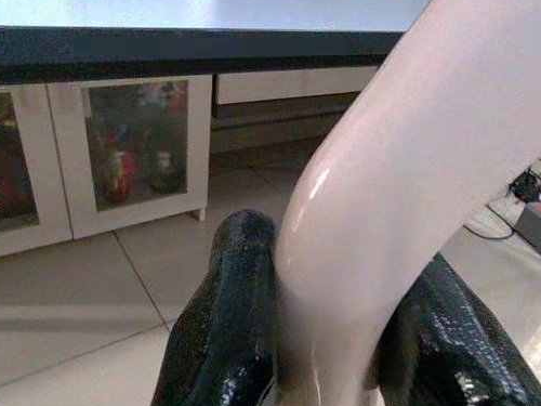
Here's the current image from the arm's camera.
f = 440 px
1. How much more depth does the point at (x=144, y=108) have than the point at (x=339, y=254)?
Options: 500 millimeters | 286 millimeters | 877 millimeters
877 millimeters
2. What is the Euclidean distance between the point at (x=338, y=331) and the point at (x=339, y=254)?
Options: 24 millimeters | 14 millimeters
14 millimeters
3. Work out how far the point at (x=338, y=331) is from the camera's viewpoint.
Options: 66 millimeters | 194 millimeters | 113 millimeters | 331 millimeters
66 millimeters
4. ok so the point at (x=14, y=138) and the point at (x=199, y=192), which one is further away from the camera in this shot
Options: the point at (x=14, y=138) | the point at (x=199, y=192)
the point at (x=199, y=192)
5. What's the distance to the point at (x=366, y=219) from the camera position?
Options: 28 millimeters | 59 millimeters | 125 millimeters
59 millimeters
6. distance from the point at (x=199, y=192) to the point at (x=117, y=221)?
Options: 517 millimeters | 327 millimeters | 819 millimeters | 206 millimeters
206 millimeters
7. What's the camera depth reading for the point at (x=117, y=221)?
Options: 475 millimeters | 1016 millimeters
1016 millimeters
